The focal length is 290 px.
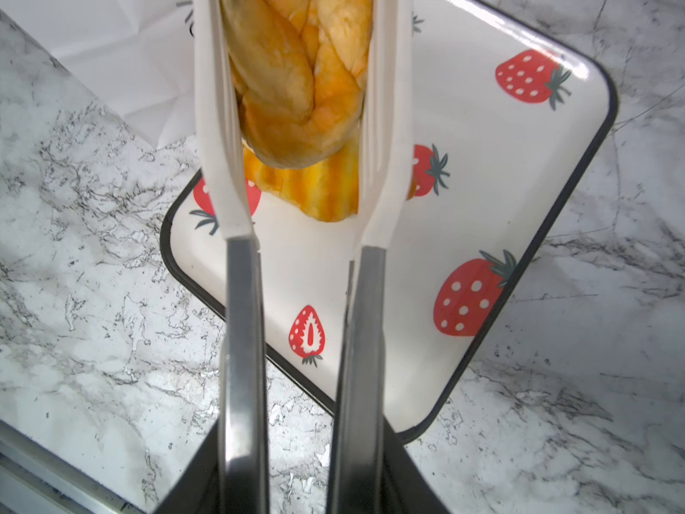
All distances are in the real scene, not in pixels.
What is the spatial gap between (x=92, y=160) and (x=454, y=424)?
402 millimetres

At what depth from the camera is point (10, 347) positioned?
23.0 cm

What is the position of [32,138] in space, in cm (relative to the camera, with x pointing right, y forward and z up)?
(-32.6, 26.0, 11.7)

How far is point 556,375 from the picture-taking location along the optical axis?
9.96 inches

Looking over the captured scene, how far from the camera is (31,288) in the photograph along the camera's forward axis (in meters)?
0.238

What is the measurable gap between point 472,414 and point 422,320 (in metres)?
0.077

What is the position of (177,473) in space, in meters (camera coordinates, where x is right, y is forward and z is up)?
(-0.136, 0.225, -0.166)

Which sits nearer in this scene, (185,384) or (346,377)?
(346,377)

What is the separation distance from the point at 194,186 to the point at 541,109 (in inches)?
12.64

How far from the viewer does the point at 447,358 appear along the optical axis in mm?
241

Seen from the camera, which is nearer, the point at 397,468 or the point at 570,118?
the point at 397,468

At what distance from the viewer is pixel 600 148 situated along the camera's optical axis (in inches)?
11.14

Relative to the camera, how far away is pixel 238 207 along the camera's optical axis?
0.068m

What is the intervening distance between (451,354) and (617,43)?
12.35 inches

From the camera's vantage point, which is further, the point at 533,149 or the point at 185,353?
the point at 533,149

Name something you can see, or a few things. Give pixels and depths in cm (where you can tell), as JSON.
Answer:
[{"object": "striped pastry", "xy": [320, 186], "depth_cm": 21.8}, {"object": "twisted golden bread", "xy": [297, 89]}]

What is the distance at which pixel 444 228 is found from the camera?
263mm

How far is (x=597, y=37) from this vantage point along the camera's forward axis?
30.0 cm
